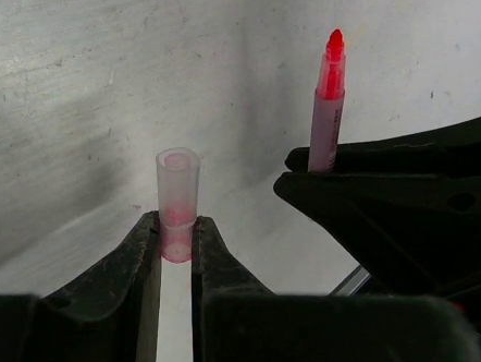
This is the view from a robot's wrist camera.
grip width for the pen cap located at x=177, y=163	1.2 centimetres
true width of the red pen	1.1 centimetres
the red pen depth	15.3 centimetres
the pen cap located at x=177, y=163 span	3.9 centimetres
